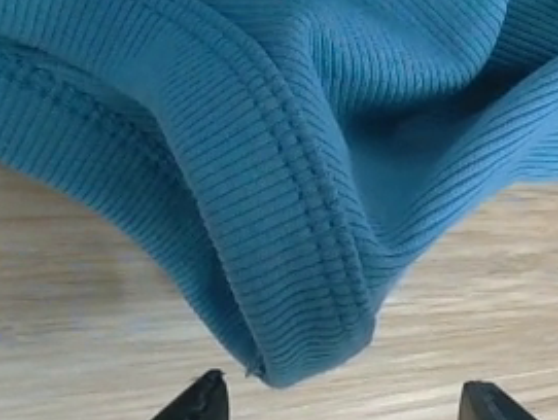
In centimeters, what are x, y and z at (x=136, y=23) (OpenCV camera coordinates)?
(-2.2, -2.9, 13.2)

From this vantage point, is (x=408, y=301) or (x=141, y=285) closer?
(x=141, y=285)

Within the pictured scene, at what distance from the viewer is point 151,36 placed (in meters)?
0.130

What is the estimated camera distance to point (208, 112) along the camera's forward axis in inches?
4.80

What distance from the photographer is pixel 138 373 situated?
17.4cm

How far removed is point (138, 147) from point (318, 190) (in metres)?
0.043

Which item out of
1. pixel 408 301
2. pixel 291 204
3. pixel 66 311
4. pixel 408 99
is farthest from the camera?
pixel 408 301

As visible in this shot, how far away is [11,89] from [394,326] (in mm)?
107

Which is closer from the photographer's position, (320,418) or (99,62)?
(99,62)

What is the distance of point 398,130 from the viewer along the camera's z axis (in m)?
0.149

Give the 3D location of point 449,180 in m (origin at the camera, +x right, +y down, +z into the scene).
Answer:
(0.029, -0.005, 0.137)

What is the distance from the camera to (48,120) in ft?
0.461

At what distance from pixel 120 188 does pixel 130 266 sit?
0.023m

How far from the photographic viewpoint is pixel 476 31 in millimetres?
136

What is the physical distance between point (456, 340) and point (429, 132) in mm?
83

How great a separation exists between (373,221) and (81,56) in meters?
0.053

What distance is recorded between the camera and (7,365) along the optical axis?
16.1 cm

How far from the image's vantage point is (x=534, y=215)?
208 mm

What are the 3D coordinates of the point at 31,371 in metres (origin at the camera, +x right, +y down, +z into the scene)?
(-0.049, 0.032, 0.164)

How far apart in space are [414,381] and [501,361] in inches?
1.19

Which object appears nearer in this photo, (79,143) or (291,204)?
(291,204)

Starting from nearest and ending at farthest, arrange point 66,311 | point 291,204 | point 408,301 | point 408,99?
1. point 291,204
2. point 408,99
3. point 66,311
4. point 408,301

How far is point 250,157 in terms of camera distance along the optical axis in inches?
4.69
